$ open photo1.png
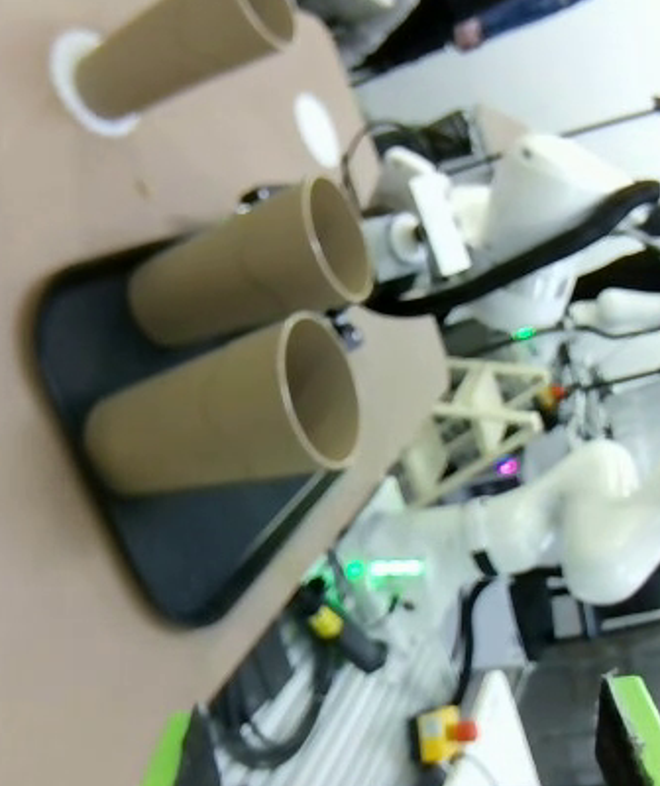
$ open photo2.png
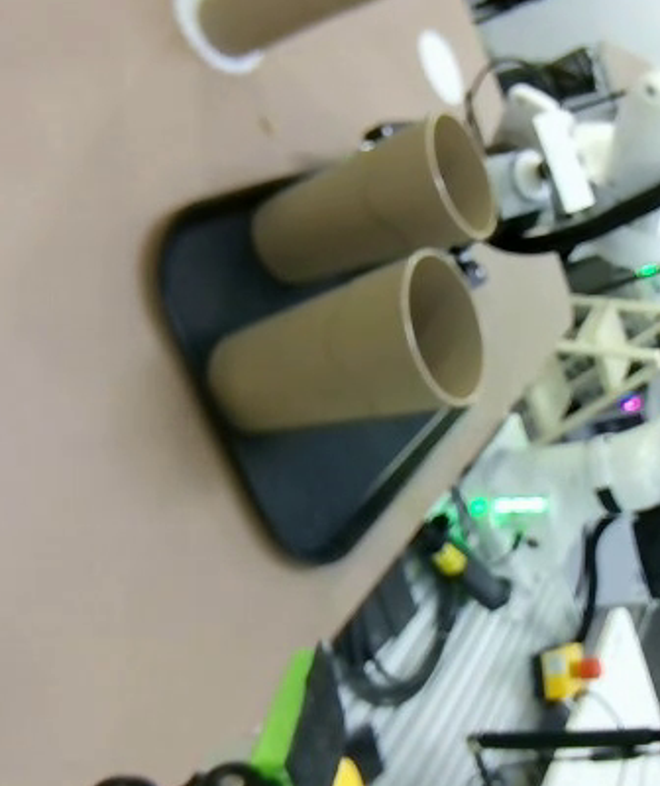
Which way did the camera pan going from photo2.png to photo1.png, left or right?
Right
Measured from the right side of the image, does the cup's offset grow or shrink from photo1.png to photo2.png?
Shrink
